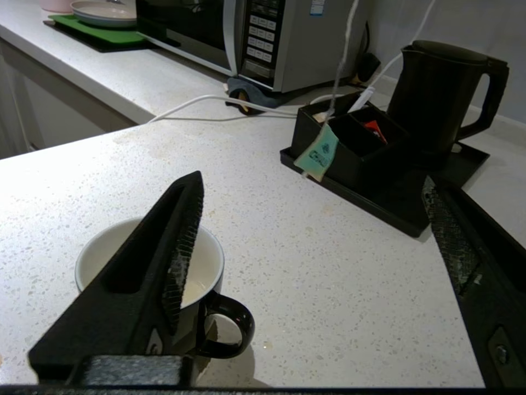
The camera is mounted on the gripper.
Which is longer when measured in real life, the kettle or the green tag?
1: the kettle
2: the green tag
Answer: 1
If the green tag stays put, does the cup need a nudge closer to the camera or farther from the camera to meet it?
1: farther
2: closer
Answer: 1
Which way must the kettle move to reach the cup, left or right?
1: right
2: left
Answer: 2
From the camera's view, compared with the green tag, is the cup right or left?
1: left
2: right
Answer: 1
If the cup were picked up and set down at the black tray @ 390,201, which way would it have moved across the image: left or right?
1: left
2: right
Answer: 2
